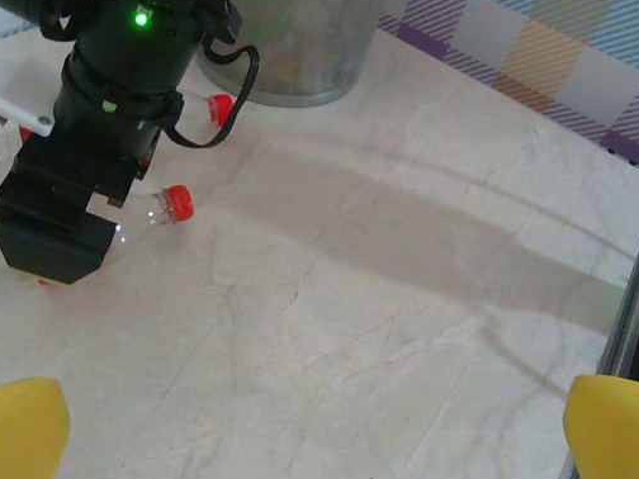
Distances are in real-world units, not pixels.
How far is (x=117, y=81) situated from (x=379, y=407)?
0.924 ft

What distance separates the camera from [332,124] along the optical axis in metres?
0.568

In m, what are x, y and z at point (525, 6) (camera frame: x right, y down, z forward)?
(0.282, -0.319, 0.667)

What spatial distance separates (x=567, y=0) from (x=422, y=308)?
0.482 meters

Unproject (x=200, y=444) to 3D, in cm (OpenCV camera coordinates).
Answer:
(-7.9, 13.6, 33.5)

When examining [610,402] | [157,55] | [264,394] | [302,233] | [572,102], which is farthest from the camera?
[572,102]

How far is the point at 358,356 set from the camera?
0.396 metres

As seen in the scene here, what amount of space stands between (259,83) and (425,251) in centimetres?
26.0

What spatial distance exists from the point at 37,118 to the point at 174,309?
179 millimetres

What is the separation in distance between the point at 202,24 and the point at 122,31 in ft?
0.121

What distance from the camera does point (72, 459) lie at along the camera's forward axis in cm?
31.5

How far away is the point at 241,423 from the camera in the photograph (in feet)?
1.142

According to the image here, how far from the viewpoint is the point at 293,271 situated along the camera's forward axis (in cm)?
43.3

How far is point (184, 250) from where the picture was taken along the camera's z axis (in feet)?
1.396

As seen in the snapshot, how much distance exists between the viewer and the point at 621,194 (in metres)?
0.587

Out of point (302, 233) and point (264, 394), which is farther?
point (302, 233)

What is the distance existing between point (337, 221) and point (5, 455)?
41.1 cm

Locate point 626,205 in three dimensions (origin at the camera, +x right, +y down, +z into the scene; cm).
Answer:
(35.5, -3.9, 57.5)

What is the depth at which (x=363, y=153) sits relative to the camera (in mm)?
546

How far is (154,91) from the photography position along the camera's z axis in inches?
9.98

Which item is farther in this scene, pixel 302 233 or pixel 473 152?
pixel 473 152

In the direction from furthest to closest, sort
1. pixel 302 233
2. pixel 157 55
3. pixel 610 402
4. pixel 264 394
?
pixel 302 233
pixel 264 394
pixel 157 55
pixel 610 402
